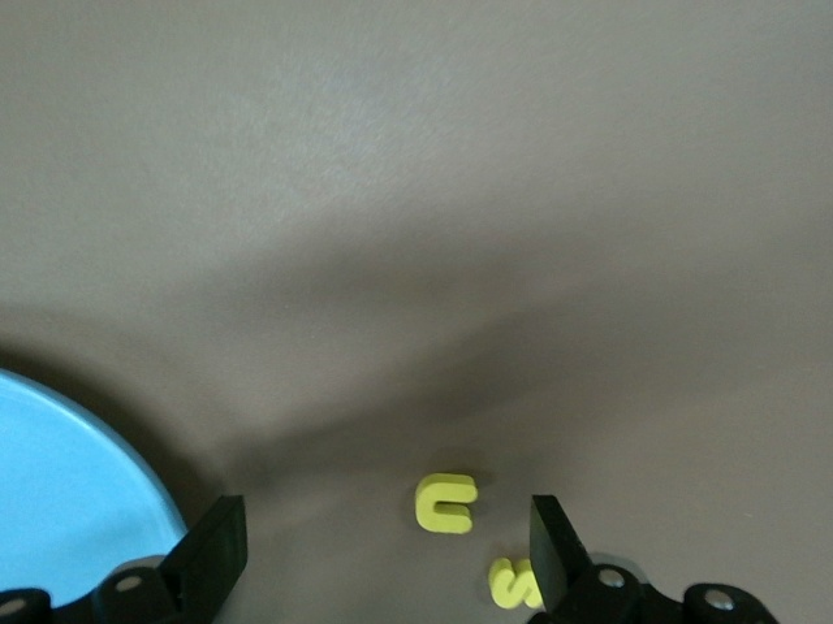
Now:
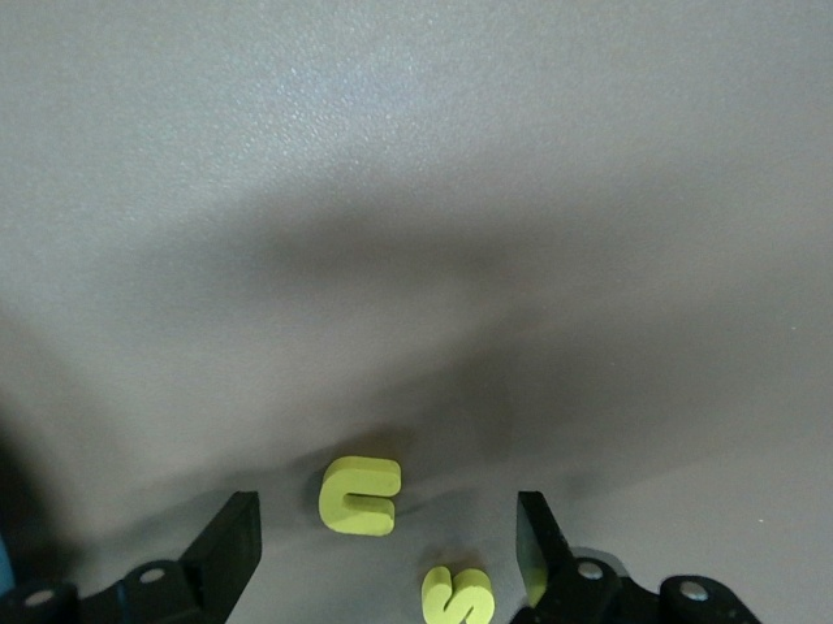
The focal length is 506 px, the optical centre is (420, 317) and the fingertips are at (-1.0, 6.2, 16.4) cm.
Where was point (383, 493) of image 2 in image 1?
[463, 500]
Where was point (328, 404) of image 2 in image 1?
[412, 430]
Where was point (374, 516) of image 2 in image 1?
[456, 518]
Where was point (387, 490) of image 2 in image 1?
[466, 498]
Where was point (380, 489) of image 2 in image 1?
[461, 497]
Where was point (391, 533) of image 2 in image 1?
[470, 531]
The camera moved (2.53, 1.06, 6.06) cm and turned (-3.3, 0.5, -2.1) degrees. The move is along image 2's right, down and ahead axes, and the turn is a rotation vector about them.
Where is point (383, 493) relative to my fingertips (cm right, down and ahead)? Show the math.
Match in image 1: (463, 500)
Lens distortion: small
With the camera's turn undone = (463, 500) rotated by (3.3, -0.5, 2.1) degrees = (452, 469)
Shift in x = 452 - 383 = 69 px
Pixels from centre = 452 - 420 = 32 px
Depth = (focal length * move right - pixels from centre * move ahead) / shift = (506 * 2.53 - 32 * 6.06) / 69 = (1280.18 - 193.92) / 69 = 1086.26 / 69 = 15.7 cm
Right of the camera = (x - centre x) * depth / focal length = (383 - 420) * 15.7 / 506 = -1.1 cm
Down from the camera = (y - centre y) * depth / focal length = (493 - 317) * 15.7 / 506 = 5.5 cm
Offset = (right, down, depth) - fingertips = (-1.1, 5.5, 15.7) - (-1.0, 6.2, 16.4) = (-0.1, -0.7, -0.7) cm
Is that point where the fingertips would close? yes
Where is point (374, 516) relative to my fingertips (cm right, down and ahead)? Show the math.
Match in image 1: (456, 518)
Lens distortion: small
With the camera's turn undone = (456, 518) rotated by (3.3, -0.5, 2.1) degrees = (444, 486)
Shift in x = 444 - 374 = 70 px
Pixels from centre = 444 - 420 = 24 px
Depth = (focal length * move right - pixels from centre * move ahead) / shift = (506 * 2.53 - 24 * 6.06) / 70 = (1280.18 - 145.44) / 70 = 1134.74 / 70 = 16.2 cm
Right of the camera = (x - centre x) * depth / focal length = (374 - 420) * 16.2 / 506 = -1.5 cm
Down from the camera = (y - centre y) * depth / focal length = (516 - 317) * 16.2 / 506 = 6.4 cm
Offset = (right, down, depth) - fingertips = (-1.5, 6.4, 16.2) - (-1.0, 6.2, 16.4) = (-0.5, 0.2, -0.2) cm
Is that point where the fingertips would close? yes
